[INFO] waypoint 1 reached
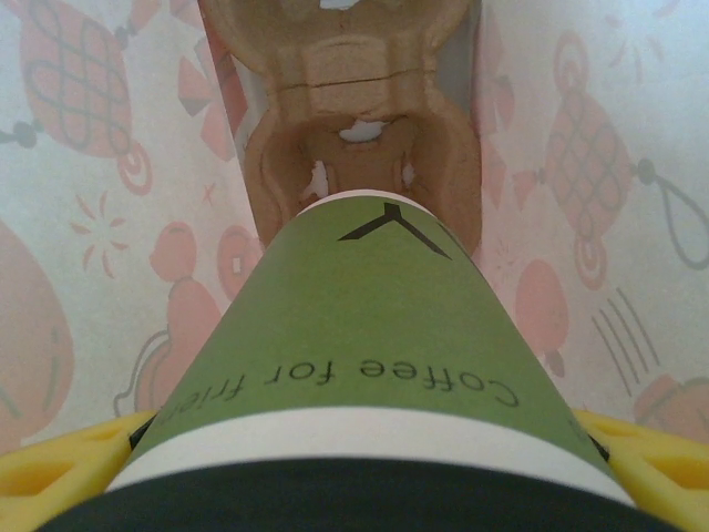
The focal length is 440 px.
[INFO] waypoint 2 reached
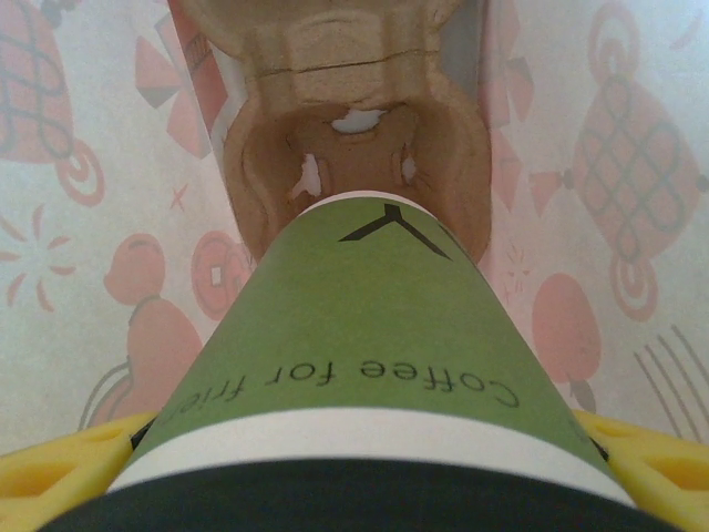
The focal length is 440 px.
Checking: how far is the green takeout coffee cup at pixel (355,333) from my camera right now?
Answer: 6.4 centimeters.
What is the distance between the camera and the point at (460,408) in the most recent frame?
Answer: 5.3 centimeters.
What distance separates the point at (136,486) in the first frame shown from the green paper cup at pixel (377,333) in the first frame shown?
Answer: 3.6 centimeters.
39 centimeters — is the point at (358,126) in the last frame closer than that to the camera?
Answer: Yes.
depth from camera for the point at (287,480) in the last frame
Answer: 4.4 centimeters.
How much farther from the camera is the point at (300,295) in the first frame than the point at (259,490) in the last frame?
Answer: 3.2 centimeters.
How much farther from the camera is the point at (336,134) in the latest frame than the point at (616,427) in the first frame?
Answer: 13.2 centimeters.
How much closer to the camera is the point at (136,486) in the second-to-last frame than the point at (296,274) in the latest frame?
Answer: 3.2 centimeters.
